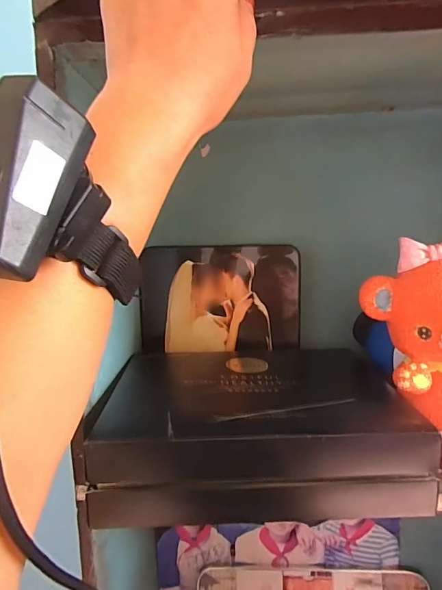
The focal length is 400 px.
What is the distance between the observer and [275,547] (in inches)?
27.86

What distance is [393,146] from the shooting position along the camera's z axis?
0.61 m

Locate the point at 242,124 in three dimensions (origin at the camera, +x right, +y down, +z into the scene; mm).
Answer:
(33, -264, 613)

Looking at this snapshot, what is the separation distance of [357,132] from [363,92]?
0.183 feet

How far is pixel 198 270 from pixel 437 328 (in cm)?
34.8

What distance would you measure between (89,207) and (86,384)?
0.09 m

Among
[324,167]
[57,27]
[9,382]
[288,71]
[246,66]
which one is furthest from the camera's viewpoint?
[324,167]

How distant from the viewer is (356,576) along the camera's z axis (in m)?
0.69

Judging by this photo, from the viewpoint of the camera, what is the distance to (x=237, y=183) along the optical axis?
641 millimetres

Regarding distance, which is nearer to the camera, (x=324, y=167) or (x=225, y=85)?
(x=225, y=85)

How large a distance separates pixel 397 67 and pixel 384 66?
17 millimetres

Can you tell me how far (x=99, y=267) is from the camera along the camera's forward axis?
0.590 feet

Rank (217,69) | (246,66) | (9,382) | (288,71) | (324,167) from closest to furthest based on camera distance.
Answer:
(9,382) → (217,69) → (246,66) → (288,71) → (324,167)

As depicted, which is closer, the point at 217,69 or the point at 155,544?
the point at 217,69

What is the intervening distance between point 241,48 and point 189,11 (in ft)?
0.12

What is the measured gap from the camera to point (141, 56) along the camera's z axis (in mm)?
212

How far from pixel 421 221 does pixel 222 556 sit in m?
0.67

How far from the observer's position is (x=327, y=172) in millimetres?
641

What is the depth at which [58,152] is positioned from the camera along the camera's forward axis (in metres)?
0.14

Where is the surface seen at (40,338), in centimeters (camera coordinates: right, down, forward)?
(-7.5, 1.8, 16.5)

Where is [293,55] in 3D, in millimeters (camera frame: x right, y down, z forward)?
(103, -344, 566)

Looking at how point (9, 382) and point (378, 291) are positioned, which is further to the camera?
point (378, 291)

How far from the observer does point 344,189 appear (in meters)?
0.65
